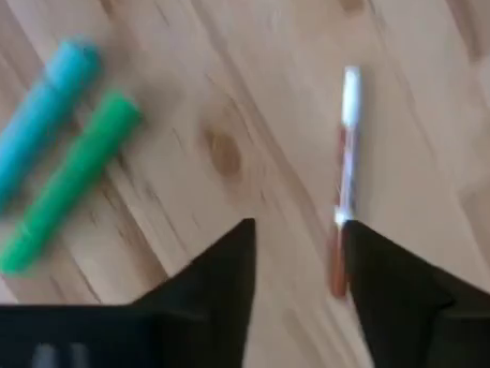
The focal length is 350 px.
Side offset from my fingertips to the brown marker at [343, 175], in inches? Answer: 1.2 in right
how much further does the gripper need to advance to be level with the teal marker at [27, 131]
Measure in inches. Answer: ~3.7 in
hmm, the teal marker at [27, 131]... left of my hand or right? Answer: left
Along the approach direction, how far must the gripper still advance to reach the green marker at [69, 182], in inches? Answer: ~3.3 in
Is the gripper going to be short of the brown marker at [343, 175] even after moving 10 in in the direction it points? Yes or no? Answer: no
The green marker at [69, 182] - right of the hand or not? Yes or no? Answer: no
